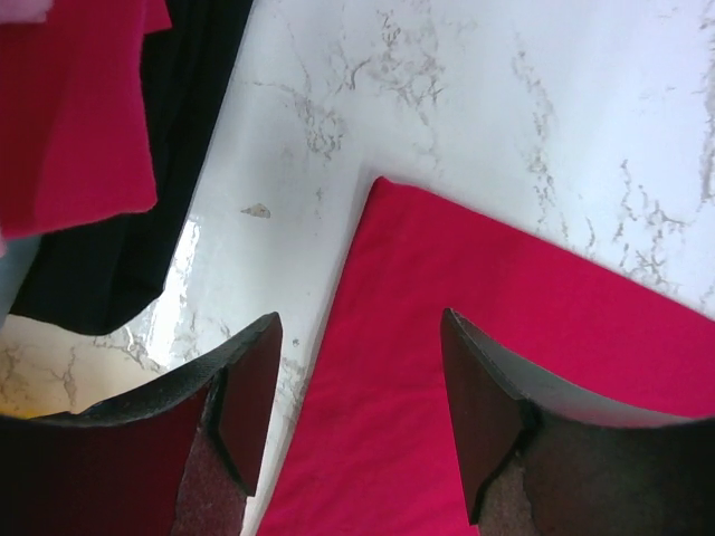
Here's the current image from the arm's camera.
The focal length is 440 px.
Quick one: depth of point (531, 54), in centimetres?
19.4 cm
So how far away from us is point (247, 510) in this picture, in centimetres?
10.8 cm
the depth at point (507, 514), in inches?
3.2 in
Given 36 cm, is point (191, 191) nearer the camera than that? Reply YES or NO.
YES
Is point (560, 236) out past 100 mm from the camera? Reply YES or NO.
YES
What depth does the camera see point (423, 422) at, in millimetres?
222 mm
